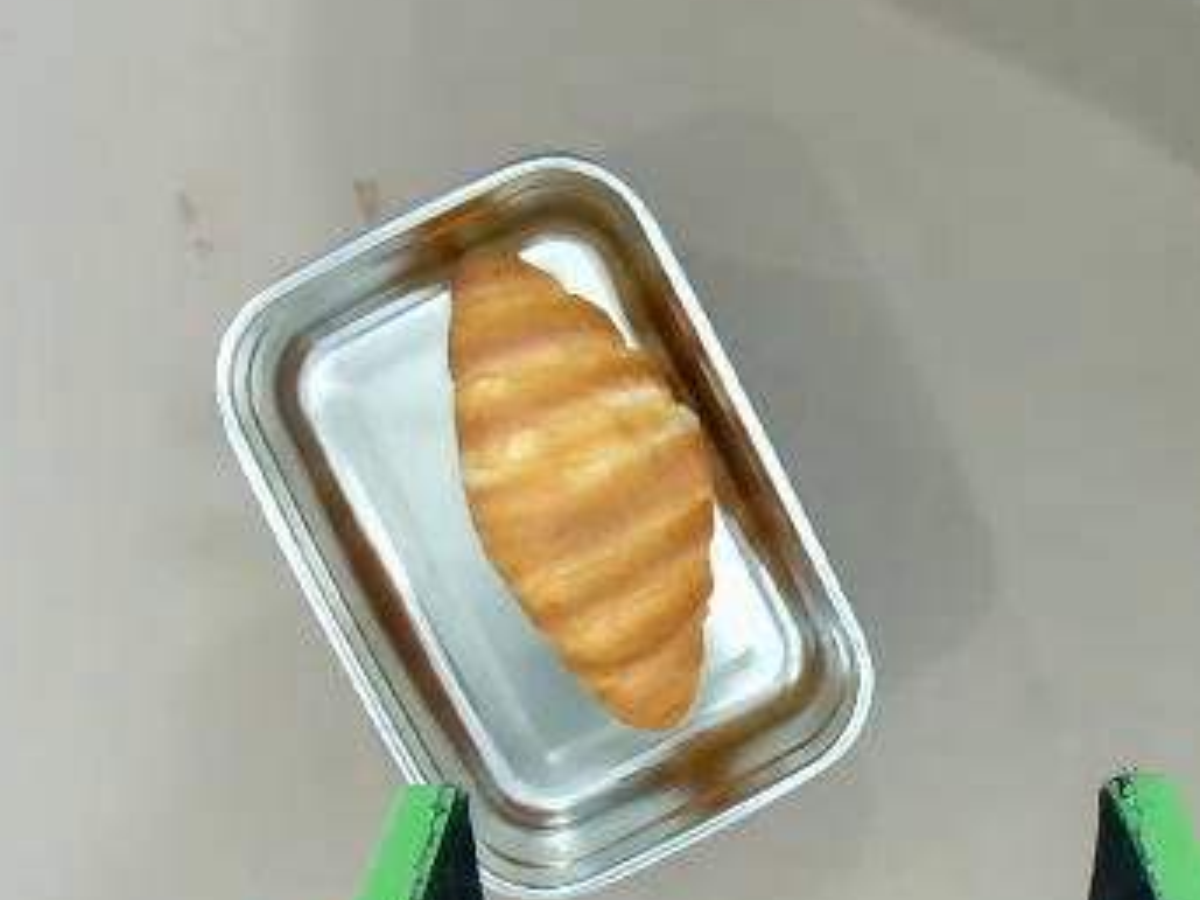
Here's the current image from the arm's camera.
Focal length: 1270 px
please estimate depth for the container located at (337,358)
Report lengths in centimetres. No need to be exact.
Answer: 37
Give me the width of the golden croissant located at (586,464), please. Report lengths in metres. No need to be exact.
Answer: 0.07
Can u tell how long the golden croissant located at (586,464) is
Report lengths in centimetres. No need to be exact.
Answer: 12
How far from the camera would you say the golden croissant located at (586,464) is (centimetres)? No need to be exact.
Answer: 34
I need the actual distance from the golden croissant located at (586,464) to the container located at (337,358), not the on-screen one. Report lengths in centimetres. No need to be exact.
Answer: 9
